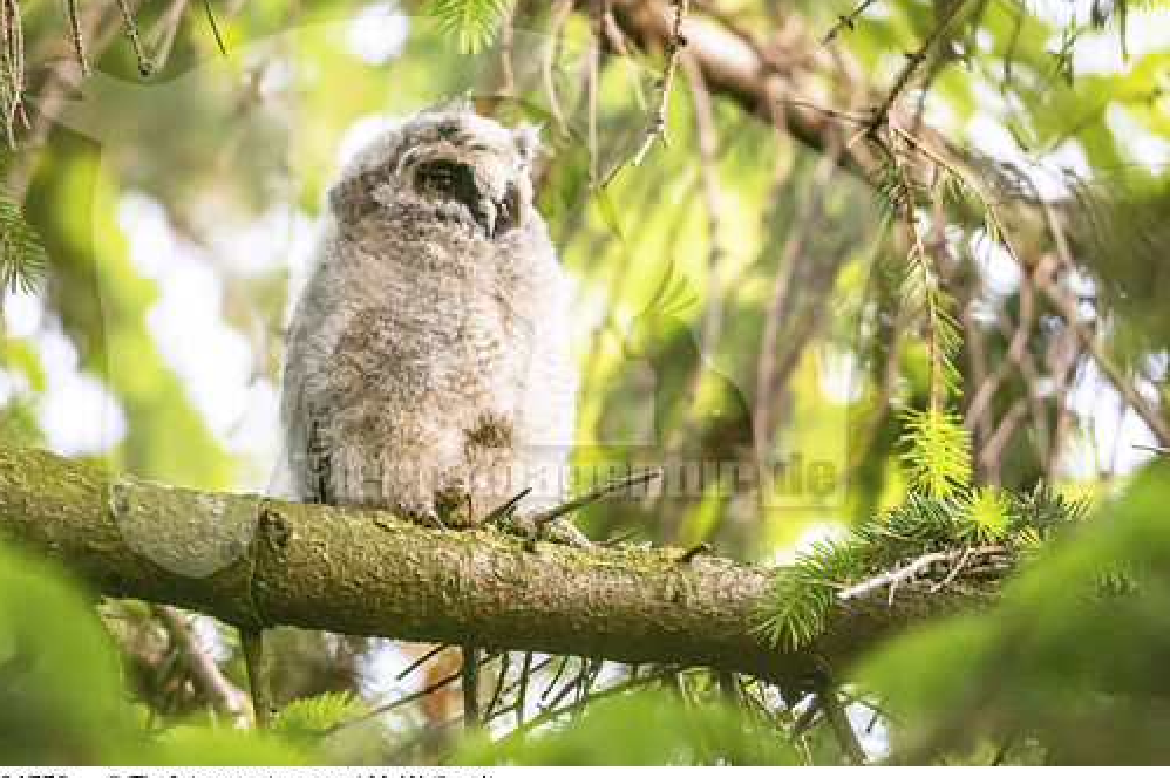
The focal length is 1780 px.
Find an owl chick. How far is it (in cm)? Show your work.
Position in the image: (432, 331)
Edge pixels: (418, 519), (456, 106)
Apparent size = sqrt((456 - 418)^2 + (519 - 106)^2) = 415 px
True size ≈ 23.4 cm
Distance from the camera = focal length * true size / apparent size = 1780 * 23.4 / 415 = 100.4 cm
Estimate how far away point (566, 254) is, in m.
0.99
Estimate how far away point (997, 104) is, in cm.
117.0
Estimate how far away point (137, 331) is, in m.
0.88
